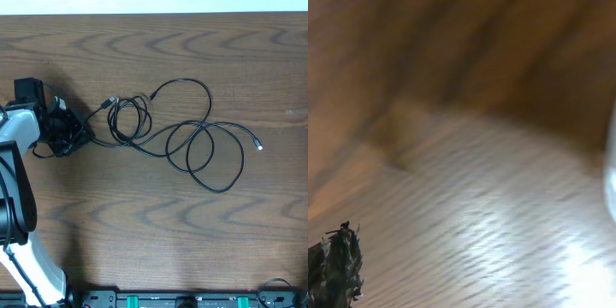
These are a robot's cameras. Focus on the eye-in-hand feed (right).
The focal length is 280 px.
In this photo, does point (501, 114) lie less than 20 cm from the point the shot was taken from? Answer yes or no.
Yes.
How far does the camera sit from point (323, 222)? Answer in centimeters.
Roughly 15 cm.
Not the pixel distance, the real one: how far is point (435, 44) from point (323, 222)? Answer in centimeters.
11 cm or so.
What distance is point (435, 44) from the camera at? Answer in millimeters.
113 mm or so.
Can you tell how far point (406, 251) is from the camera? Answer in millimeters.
I'd estimate 144 mm.
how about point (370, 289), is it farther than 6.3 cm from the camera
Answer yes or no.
Yes.
